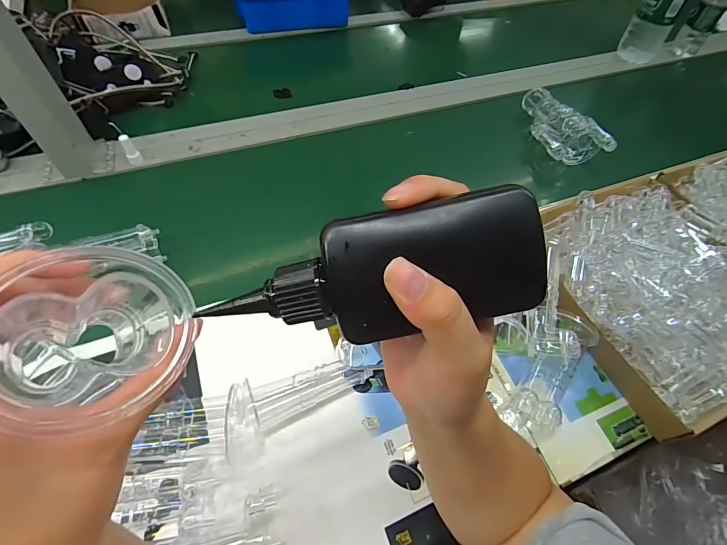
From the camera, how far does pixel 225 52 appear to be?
909mm

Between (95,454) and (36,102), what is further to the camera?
(36,102)

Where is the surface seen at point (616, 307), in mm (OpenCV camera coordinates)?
(320, 42, 478)

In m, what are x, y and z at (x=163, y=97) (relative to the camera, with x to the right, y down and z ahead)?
(-0.386, -0.344, 0.774)

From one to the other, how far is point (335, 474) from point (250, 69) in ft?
3.06

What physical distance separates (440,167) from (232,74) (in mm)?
579

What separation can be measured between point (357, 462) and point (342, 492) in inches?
1.16

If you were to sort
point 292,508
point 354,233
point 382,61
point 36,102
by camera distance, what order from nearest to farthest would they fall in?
point 354,233, point 292,508, point 36,102, point 382,61

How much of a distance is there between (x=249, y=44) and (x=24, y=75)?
21.08 inches

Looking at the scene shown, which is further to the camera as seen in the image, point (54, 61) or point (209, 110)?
point (209, 110)

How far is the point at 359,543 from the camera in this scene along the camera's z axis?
15.32 inches

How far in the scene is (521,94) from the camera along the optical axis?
2.560ft

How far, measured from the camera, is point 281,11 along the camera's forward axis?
89.6cm

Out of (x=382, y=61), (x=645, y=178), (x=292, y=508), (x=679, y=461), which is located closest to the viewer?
(x=292, y=508)

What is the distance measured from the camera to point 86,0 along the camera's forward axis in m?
0.86

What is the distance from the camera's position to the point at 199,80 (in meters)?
0.90

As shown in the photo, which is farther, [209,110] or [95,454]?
[209,110]

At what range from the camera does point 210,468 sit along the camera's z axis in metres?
0.41

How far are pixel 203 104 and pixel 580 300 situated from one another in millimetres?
905

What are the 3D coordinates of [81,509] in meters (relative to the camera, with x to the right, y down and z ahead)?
(-0.111, 0.093, 0.172)

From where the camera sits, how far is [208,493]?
404 millimetres

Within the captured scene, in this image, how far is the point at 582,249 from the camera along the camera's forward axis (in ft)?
1.66

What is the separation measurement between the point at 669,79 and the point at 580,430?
1033 millimetres
